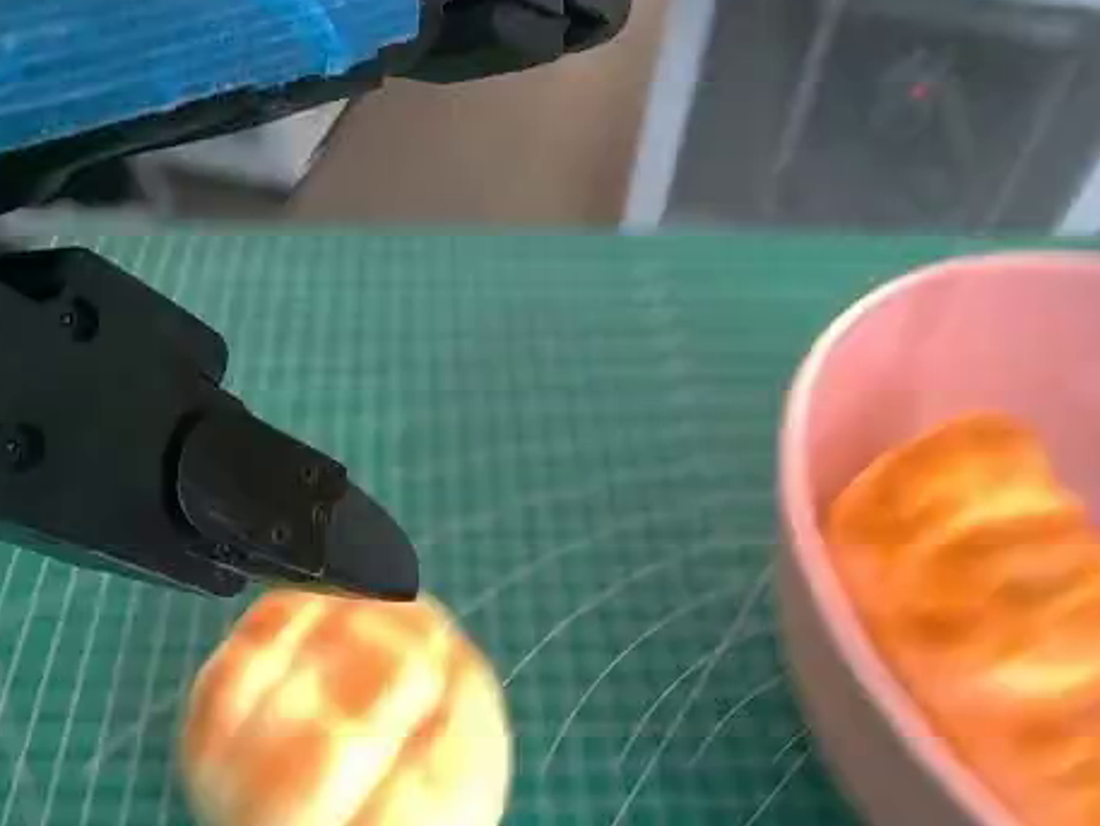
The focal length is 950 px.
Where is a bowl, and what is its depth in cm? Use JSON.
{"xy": [855, 651], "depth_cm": 16.8}
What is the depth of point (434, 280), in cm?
39.3
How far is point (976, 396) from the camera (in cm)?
27.1
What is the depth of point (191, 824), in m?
0.232
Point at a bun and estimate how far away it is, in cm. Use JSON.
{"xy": [352, 750], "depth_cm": 20.3}
